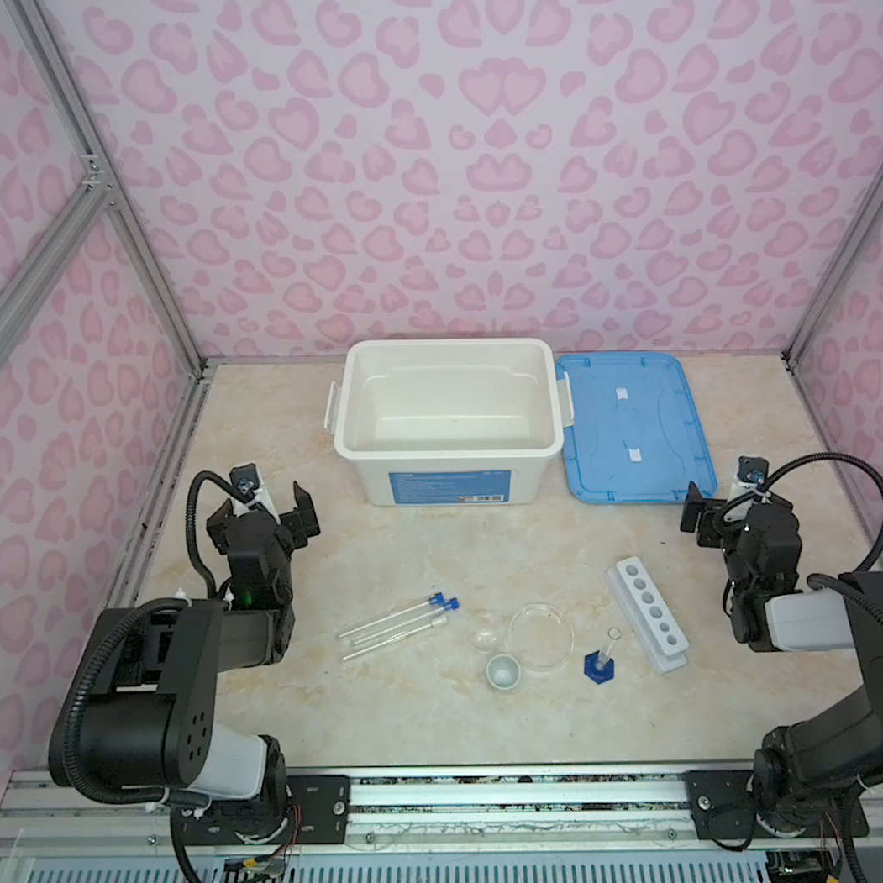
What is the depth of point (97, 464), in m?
0.97
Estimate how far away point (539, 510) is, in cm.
101.3
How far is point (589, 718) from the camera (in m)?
0.82
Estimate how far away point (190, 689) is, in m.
0.46
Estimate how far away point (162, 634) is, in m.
0.51
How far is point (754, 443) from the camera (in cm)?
110.1
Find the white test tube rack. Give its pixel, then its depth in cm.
(658, 636), 83.9 cm
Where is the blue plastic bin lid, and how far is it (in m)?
(634, 412), 1.136 m
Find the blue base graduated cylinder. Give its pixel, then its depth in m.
(599, 667), 0.850 m
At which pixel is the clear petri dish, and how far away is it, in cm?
(541, 635), 88.8 cm
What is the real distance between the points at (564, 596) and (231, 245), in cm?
78.6
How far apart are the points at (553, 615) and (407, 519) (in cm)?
27.2
